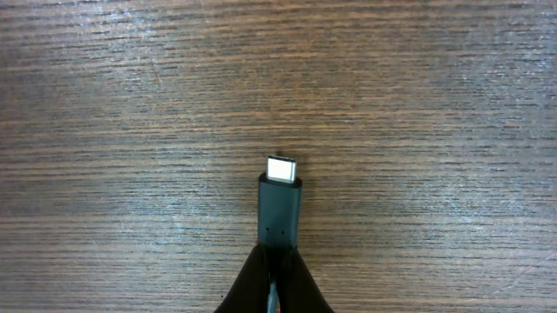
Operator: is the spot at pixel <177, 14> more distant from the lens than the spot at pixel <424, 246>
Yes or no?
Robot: No.
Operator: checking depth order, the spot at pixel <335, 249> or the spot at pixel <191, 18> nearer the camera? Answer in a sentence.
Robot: The nearer one is the spot at pixel <191, 18>.
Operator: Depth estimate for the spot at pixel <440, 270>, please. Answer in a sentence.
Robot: It's roughly 9.4 cm from the lens.
